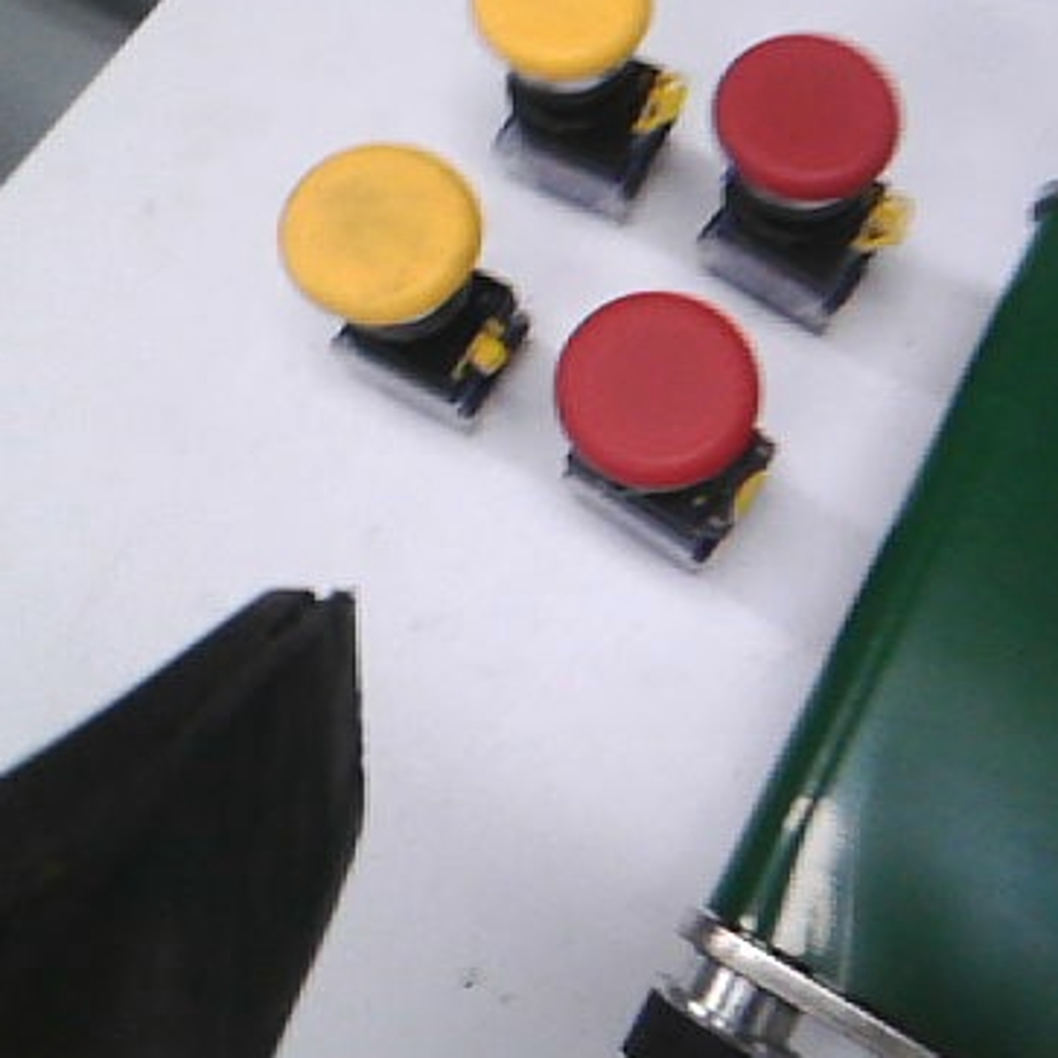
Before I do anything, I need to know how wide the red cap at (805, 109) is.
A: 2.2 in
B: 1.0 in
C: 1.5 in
C

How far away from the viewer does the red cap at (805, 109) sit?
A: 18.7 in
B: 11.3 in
B

